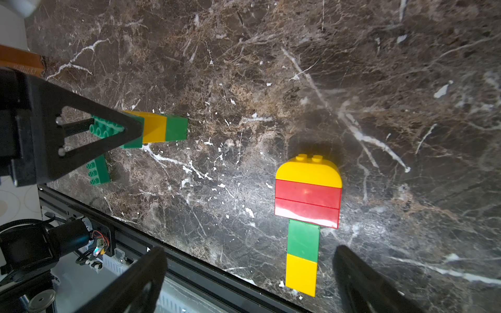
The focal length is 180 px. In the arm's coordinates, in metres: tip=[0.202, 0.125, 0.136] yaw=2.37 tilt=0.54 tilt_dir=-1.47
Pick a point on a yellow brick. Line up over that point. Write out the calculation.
Yellow brick: pixel (300, 274)
Spot straight below the gripper: (290, 196)
Gap right in the image ≈ 0.012 m
Gap up in the image ≈ -0.080 m
Image right, in the arm's axes = (cos(yaw), sin(yaw)) = (cos(2.37), sin(2.37)) = (-0.717, 0.697)
Image up, in the arm's axes = (-sin(yaw), cos(yaw)) = (-0.697, -0.717)
Move = gap right × image right + gap up × image up = 0.012 × (-0.717, 0.697) + (-0.080) × (-0.697, -0.717) = (0.047, 0.066) m
Target = tip + move = (0.202, 0.125) + (0.047, 0.066) = (0.249, 0.191) m
Length of the move = √(0.047² + 0.066²) = 0.081 m
Lined up before moving (within 0.02 m)? 0.081 ≥ 0.02, so no
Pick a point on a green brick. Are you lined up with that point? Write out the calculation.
Green brick: pixel (302, 239)
Spot straight below the gripper: (290, 196)
Gap right in the image ≈ 0.014 m
Gap up in the image ≈ -0.043 m
Image right, in the arm's axes = (cos(yaw), sin(yaw)) = (cos(2.37), sin(2.37)) = (-0.717, 0.697)
Image up, in the arm's axes = (-sin(yaw), cos(yaw)) = (-0.697, -0.717)
Move = gap right × image right + gap up × image up = 0.014 × (-0.717, 0.697) + (-0.043) × (-0.697, -0.717) = (0.020, 0.041) m
Target = tip + move = (0.202, 0.125) + (0.020, 0.041) = (0.222, 0.166) m
Length of the move = √(0.020² + 0.041²) = 0.046 m
Lined up (within 0.02 m)? 0.046 ≥ 0.02, so no
